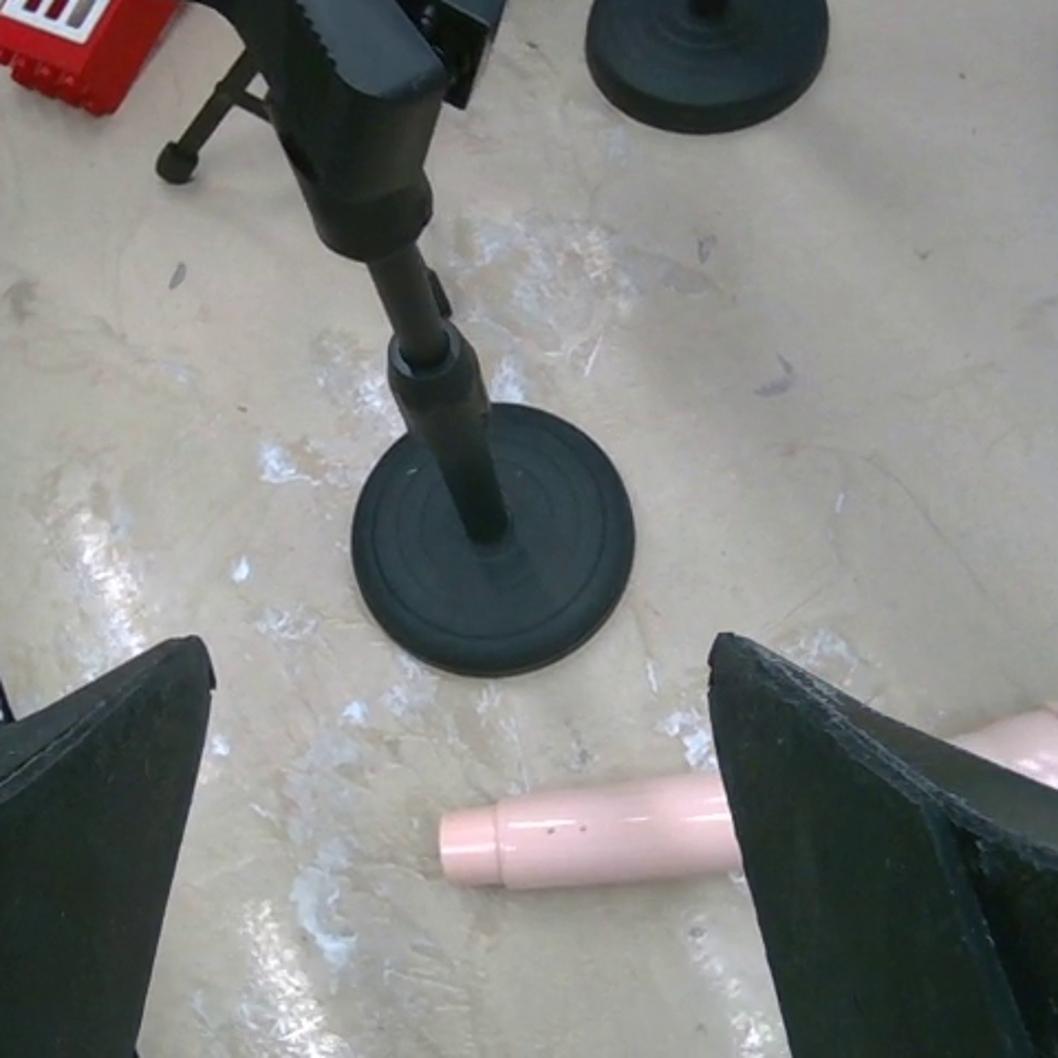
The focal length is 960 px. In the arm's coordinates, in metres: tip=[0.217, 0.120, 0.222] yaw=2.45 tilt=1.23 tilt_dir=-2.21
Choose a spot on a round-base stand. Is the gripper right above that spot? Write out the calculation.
Round-base stand: at (488, 607)
Going straight down, the gripper lands at: (530, 841)
Error right in the image ≈ -0.014 m
Error up in the image ≈ 0.084 m
Image right, in the arm's axes = (cos(yaw), sin(yaw)) = (cos(2.45), sin(2.45)) = (-0.770, 0.638)
Image up, in the arm's axes = (-sin(yaw), cos(yaw)) = (-0.638, -0.770)
Move = error right × image right + error up × image up = -0.014 × (-0.770, 0.638) + 0.084 × (-0.638, -0.770) = (-0.043, -0.074) m
New position = tip + move = (0.217, 0.120) + (-0.043, -0.074) = (0.174, 0.046) m
Distance to move = √((-0.043)² + (-0.074)²) = 0.086 m
Lined up (within 0.02 m)? 0.086 ≥ 0.02, so no
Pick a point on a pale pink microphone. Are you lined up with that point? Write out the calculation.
Pale pink microphone: at (635, 832)
Going straight down, the gripper lands at: (530, 841)
Error right in the image ≈ 0.034 m
Error up in the image ≈ 0.002 m
Image right, in the arm's axes = (cos(yaw), sin(yaw)) = (cos(2.45), sin(2.45)) = (-0.770, 0.638)
Image up, in the arm's axes = (-sin(yaw), cos(yaw)) = (-0.638, -0.770)
Move = error right × image right + error up × image up = 0.034 × (-0.770, 0.638) + 0.002 × (-0.638, -0.770) = (-0.027, 0.020) m
New position = tip + move = (0.217, 0.120) + (-0.027, 0.020) = (0.190, 0.140) m
Distance to move = √((-0.027)² + 0.020²) = 0.034 m
Lined up (within 0.02 m)? 0.034 ≥ 0.02, so no
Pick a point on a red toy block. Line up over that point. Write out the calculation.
Red toy block: at (71, 45)
Going straight down, the gripper lands at: (530, 841)
Error right in the image ≈ -0.208 m
Error up in the image ≈ 0.363 m
Image right, in the arm's axes = (cos(yaw), sin(yaw)) = (cos(2.45), sin(2.45)) = (-0.770, 0.638)
Image up, in the arm's axes = (-sin(yaw), cos(yaw)) = (-0.638, -0.770)
Move = error right × image right + error up × image up = -0.208 × (-0.770, 0.638) + 0.363 × (-0.638, -0.770) = (-0.071, -0.412) m
New position = tip + move = (0.217, 0.120) + (-0.071, -0.412) = (0.146, -0.292) m
Distance to move = √((-0.071)² + (-0.412)²) = 0.418 m
Lined up before the move (within 0.02 m)? 0.418 ≥ 0.02, so no
